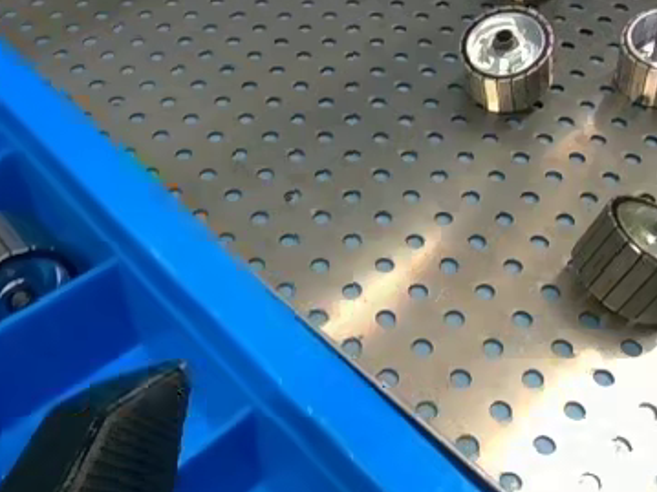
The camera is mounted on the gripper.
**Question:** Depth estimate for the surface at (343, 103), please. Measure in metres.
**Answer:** Approximately 0.324m

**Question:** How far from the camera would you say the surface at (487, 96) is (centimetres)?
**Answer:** Approximately 31.5cm

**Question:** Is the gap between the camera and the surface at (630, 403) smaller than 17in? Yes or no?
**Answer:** Yes

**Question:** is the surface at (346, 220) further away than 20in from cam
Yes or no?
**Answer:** No

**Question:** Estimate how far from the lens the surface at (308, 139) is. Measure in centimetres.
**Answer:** Approximately 30.8cm

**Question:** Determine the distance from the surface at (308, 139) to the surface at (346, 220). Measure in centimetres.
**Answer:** Approximately 5.1cm

